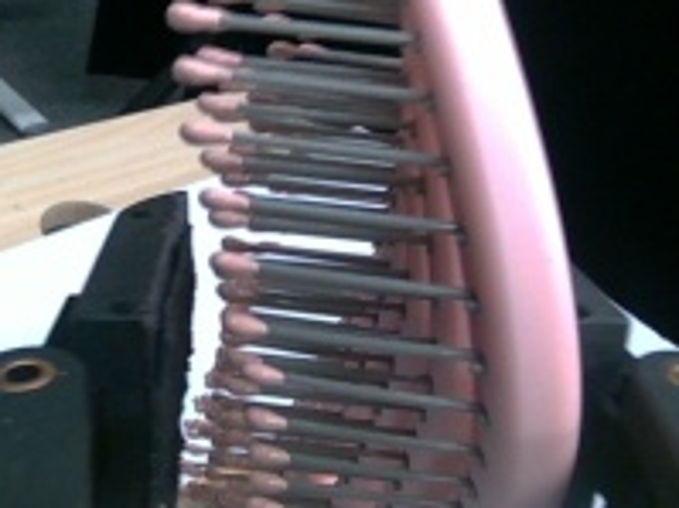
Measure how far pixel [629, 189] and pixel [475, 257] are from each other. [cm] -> approx 119.9 centimeters
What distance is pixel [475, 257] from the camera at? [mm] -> Somewhere near 70 millimeters.
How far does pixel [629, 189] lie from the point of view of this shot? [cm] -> 118.7 centimeters.
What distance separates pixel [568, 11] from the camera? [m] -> It's about 1.155 meters away.
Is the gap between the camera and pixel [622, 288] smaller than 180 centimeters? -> Yep
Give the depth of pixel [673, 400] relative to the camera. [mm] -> 73 millimeters from the camera.
